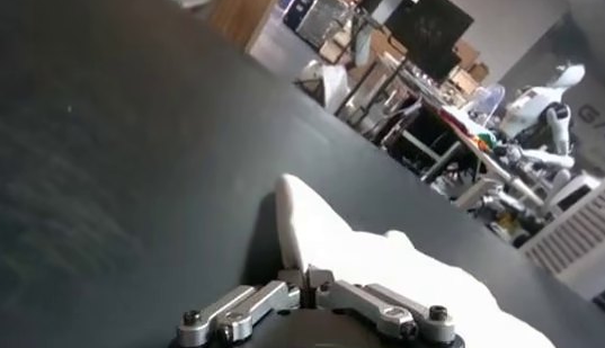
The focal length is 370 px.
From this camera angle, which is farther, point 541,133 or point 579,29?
point 579,29

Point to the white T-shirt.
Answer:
(424,288)

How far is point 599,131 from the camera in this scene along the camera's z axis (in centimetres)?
611.1

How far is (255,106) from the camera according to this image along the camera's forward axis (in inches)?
17.13

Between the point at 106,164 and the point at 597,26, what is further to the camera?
the point at 597,26

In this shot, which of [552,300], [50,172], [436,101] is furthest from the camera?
[436,101]

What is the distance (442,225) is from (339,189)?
0.690 feet

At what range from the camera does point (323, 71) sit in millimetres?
3221

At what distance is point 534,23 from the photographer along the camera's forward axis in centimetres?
584.8

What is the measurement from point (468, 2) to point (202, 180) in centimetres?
688.9

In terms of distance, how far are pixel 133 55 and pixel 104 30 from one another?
3.7cm

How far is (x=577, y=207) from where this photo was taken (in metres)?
1.482

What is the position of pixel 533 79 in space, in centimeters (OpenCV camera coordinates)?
(369.6, -150.8, 607.8)

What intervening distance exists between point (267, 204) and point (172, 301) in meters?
0.129

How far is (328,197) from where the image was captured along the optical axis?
0.376 metres

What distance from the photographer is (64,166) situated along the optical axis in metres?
0.204

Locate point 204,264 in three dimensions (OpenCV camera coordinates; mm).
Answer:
(-58, 53, 214)

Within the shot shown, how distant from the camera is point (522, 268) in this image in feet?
2.044
